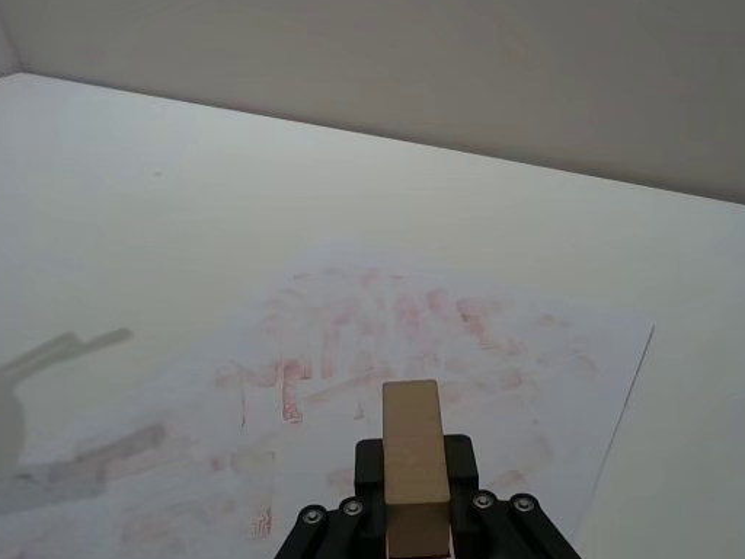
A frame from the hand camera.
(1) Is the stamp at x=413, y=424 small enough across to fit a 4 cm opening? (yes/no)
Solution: yes
